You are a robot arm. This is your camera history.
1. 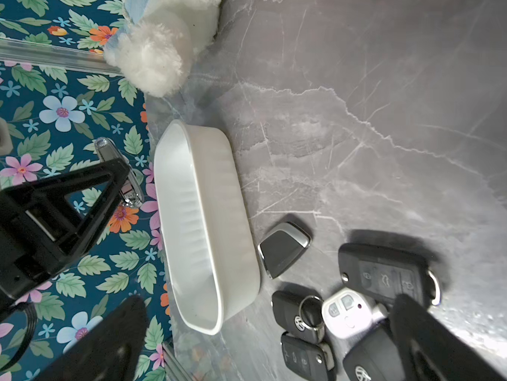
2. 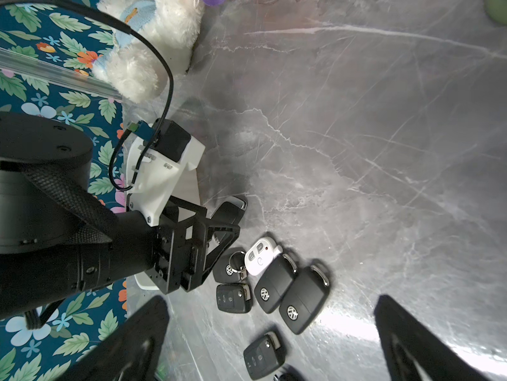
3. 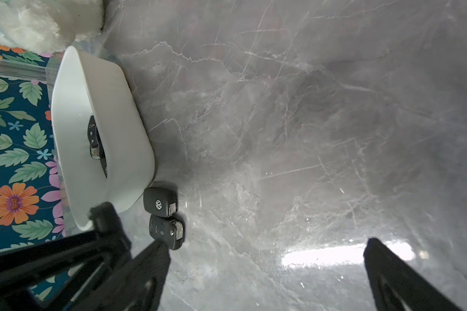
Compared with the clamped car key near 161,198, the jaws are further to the right in the image.
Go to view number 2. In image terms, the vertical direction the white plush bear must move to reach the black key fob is down.
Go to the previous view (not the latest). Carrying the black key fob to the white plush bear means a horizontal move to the left in the frame.
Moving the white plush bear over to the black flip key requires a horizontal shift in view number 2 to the right.
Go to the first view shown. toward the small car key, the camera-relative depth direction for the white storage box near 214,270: closer
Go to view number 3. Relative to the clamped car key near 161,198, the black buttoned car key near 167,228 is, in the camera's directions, 11mm right, 34mm down and 7mm back.
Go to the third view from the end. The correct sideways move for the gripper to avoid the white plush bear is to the right.
